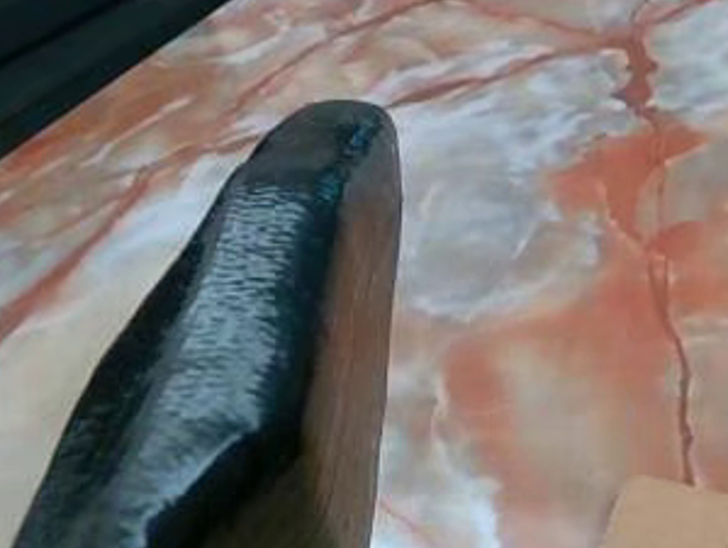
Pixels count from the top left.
- the point at x=405, y=546 distance from viewpoint: 9 inches
- more remote of the point at x=312, y=217 and the point at x=444, y=466: the point at x=444, y=466
- the point at x=500, y=300 distance to camera: 12 inches
- more remote of the point at x=178, y=47 and the point at x=546, y=105: the point at x=178, y=47
- the point at x=721, y=425 distance to camera: 9 inches
